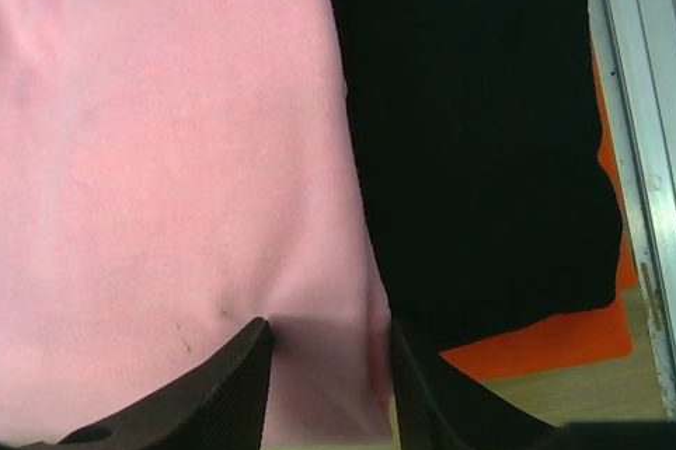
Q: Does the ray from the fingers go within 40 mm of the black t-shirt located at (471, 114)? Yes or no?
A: no
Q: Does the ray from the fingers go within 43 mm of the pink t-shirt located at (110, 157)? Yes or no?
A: no
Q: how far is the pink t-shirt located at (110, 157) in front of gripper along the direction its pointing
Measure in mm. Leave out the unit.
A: 49
